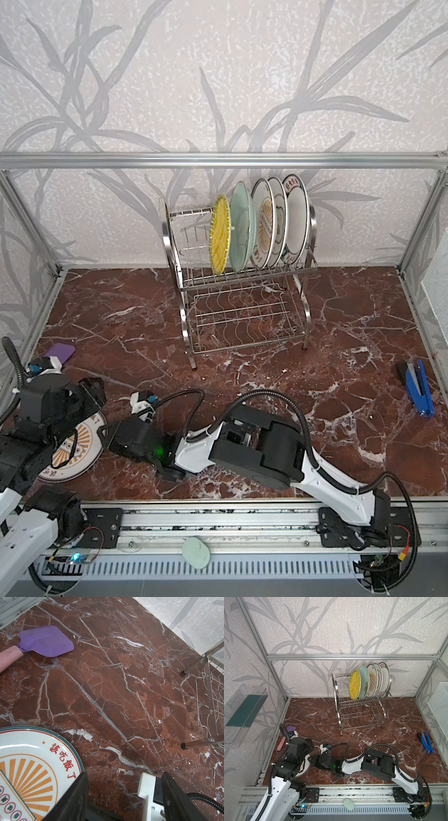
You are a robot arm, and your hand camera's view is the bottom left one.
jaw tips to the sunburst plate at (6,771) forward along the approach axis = 5.9 centimeters.
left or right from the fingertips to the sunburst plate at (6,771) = Left.
